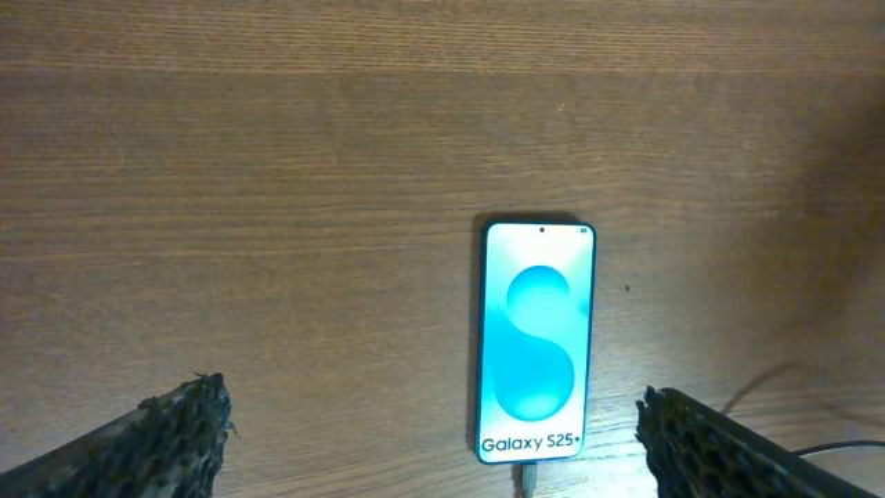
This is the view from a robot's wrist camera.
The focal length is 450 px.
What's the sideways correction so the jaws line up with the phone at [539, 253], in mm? right: 62
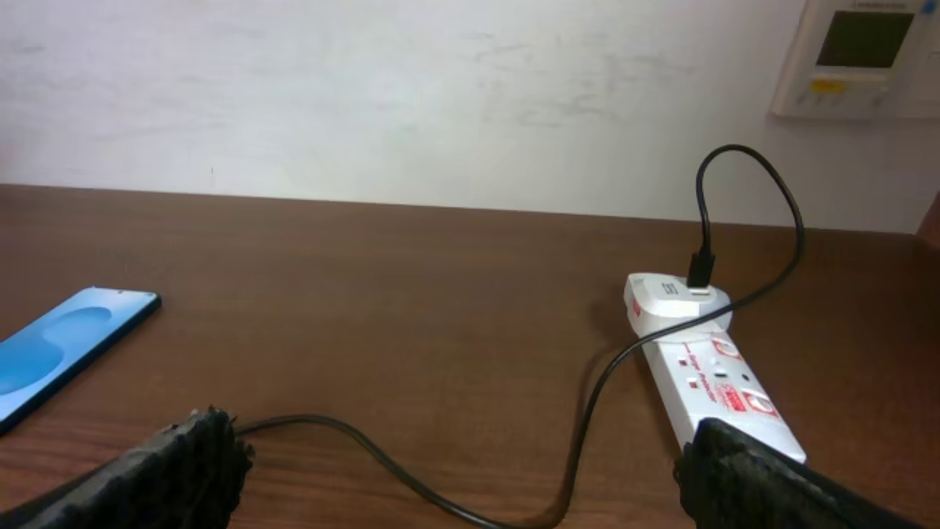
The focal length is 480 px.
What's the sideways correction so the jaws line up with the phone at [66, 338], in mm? left: 307
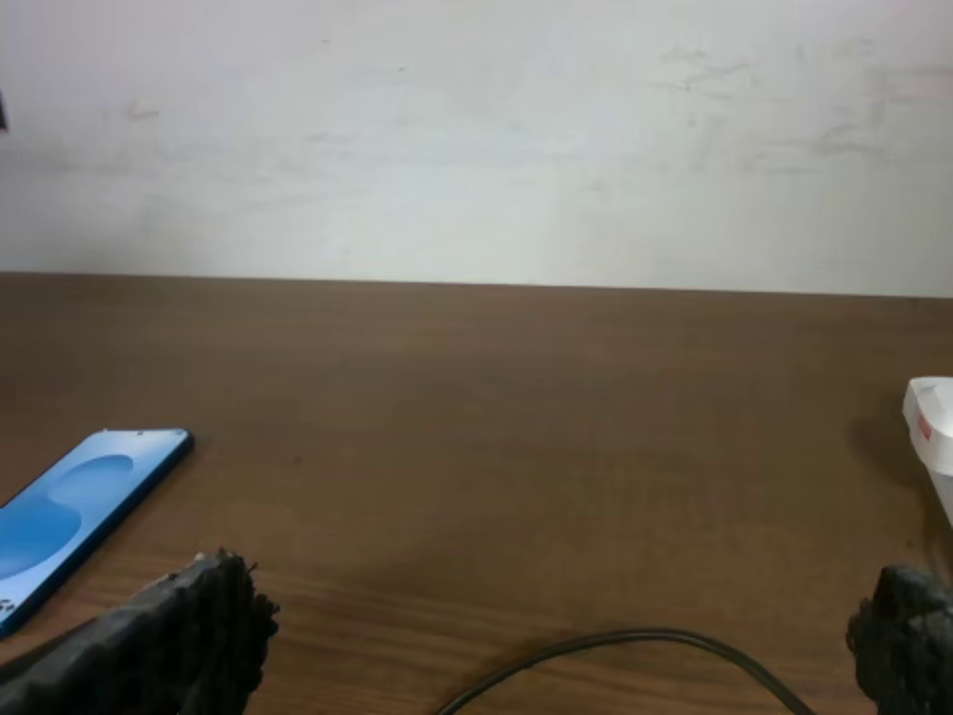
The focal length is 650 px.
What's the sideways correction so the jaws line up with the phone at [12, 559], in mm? left: 292
